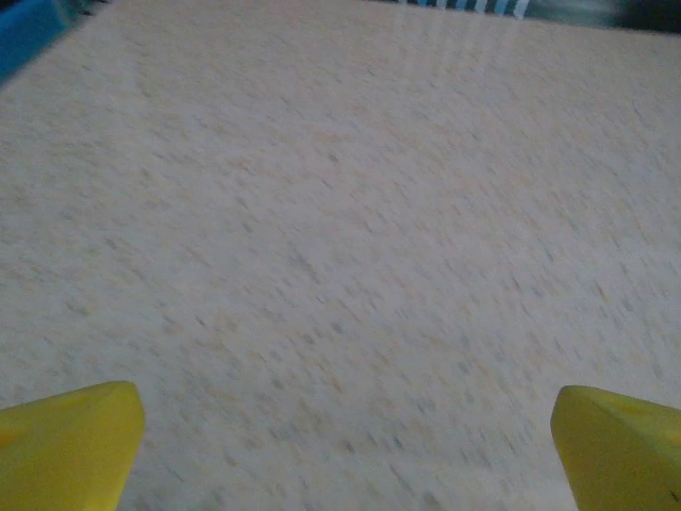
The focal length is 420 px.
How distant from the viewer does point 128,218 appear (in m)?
0.206

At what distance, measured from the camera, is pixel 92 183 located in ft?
0.722

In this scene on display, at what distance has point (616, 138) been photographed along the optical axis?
276 mm

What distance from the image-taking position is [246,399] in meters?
0.153

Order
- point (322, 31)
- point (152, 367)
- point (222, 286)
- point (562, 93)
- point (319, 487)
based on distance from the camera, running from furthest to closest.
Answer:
1. point (322, 31)
2. point (562, 93)
3. point (222, 286)
4. point (152, 367)
5. point (319, 487)

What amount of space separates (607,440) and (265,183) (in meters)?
0.192

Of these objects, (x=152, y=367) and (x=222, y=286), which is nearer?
(x=152, y=367)

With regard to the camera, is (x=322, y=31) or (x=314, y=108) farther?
(x=322, y=31)

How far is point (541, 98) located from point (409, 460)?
0.276m

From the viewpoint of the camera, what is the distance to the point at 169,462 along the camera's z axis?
0.454ft

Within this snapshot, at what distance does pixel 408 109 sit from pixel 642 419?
0.811 feet

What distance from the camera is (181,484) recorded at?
0.441 ft

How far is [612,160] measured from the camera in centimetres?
26.0

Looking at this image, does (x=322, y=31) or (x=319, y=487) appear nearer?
(x=319, y=487)

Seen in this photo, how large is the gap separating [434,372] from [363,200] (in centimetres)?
10.0

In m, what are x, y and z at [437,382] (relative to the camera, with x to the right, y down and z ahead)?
(0.038, 0.050, 0.161)

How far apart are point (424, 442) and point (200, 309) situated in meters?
0.104

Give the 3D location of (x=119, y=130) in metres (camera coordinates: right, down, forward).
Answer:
(-0.135, -0.076, 0.251)

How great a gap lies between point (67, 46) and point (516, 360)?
37.4 centimetres

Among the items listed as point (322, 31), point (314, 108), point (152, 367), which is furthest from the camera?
point (322, 31)

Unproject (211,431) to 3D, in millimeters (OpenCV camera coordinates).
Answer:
(-46, 62, 145)

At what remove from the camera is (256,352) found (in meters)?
0.165

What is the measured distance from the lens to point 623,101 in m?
0.308
